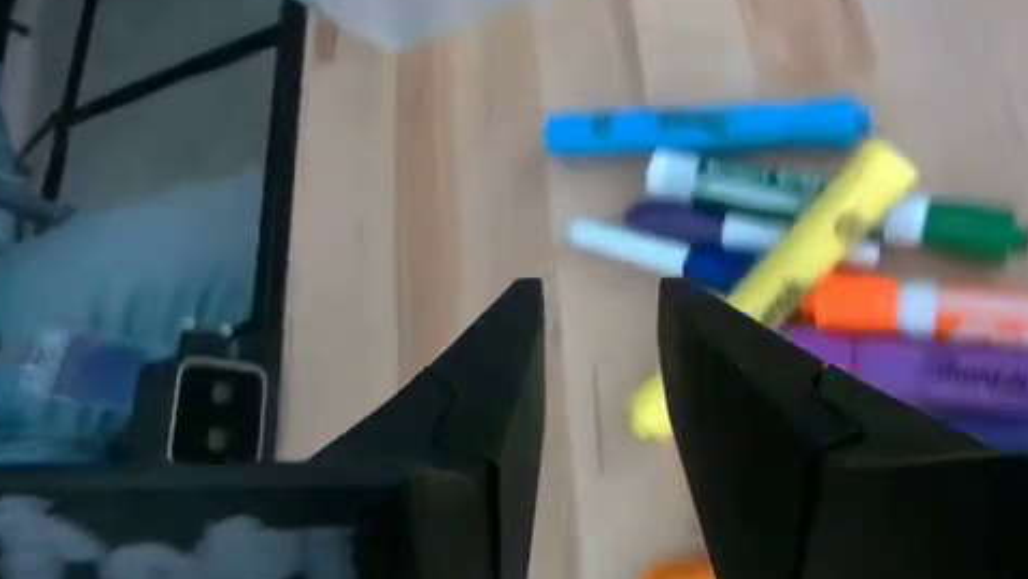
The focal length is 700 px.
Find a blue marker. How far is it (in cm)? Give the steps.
Location: (826, 121)
Opposite edges: (544, 131), (869, 120)
Size in pixels = √((869 − 544)² + (131 − 120)²) = 325 px
Actual size ≈ 11.9 cm
Depth = focal length × actual size ÷ size in pixels = 700 × 11.9 ÷ 325 = 25.6 cm
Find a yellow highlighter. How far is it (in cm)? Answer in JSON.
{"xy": [876, 179], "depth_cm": 20.5}
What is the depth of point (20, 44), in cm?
234.2
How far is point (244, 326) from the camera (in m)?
0.323
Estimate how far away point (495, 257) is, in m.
0.292
